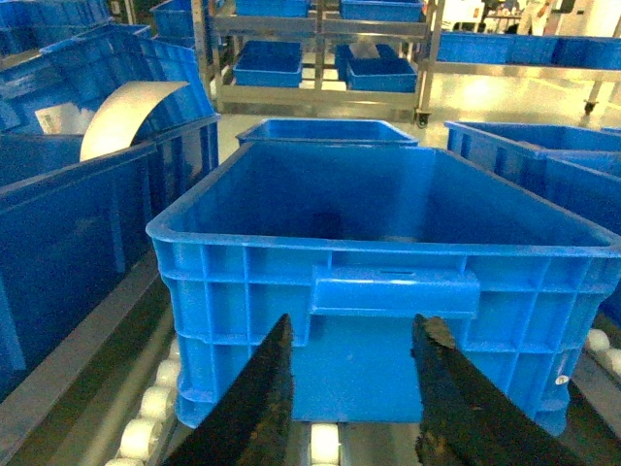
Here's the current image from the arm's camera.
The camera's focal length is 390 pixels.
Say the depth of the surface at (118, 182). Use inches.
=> It's 19.8 inches away.
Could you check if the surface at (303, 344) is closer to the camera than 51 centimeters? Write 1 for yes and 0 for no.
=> 1
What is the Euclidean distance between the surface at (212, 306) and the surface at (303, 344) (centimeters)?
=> About 6.6 centimeters apart.
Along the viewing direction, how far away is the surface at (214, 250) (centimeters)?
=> 24.2 centimeters from the camera.
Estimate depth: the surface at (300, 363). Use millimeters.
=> The surface at (300, 363) sits about 284 millimeters away.
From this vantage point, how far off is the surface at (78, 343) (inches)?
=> It's roughly 14.5 inches from the lens.
